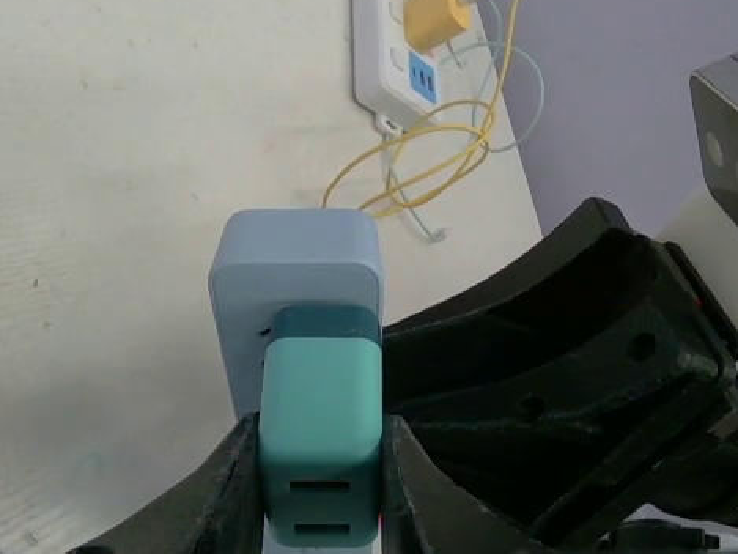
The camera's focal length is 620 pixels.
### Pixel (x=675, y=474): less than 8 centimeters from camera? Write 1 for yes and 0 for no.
0

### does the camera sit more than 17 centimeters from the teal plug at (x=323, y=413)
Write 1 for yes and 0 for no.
0

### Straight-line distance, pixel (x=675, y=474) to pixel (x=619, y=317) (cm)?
4.5 centimeters.

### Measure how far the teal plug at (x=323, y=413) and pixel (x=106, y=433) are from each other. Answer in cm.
18.8 centimeters.

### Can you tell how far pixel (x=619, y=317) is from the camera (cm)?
17.0 centimeters.

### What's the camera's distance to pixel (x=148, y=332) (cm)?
29.8 centimeters.

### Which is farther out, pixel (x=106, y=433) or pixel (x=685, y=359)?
Pixel (x=106, y=433).

